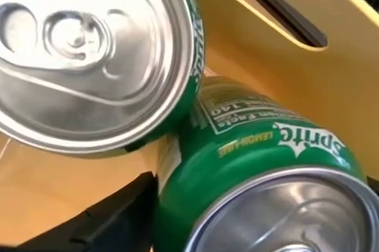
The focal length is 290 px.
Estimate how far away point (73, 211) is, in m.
0.195
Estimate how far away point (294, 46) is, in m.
0.128
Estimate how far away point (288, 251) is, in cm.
7.4
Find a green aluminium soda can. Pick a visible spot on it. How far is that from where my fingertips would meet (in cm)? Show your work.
Where the fingertips would meet: pixel (257, 190), depth: about 10.9 cm
Green aluminium soda can: pixel (257, 172), depth: about 7.0 cm
Forward = object depth - fingertip depth = 7.0 - 10.9 = -3.9 cm
Right of the fingertips: about -0.4 cm
Down from the fingertips: about -1.1 cm
Total distance = sqrt(forward^2 + right^2 + down^2) = sqrt((-3.9)^2 + (-0.4)^2 + (-1.1)^2) = 4.1 cm
